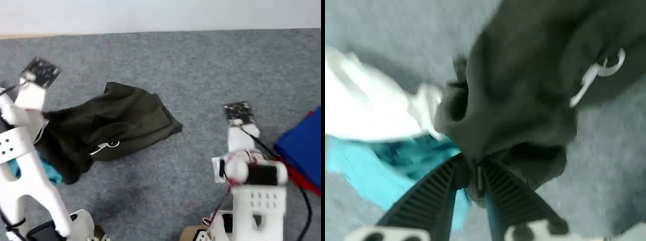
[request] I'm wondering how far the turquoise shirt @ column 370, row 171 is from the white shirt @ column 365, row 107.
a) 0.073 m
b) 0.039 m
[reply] a
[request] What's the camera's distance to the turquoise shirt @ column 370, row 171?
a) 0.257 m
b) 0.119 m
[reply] a
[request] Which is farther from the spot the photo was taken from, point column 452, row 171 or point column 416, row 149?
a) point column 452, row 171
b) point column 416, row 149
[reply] b
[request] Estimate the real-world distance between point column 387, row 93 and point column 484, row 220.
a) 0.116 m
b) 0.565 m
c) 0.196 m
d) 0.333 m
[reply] c
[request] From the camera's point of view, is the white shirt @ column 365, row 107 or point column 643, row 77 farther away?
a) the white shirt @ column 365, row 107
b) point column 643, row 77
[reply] a
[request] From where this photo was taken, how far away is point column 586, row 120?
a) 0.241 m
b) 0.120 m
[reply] a
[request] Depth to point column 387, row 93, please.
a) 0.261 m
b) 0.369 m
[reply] a
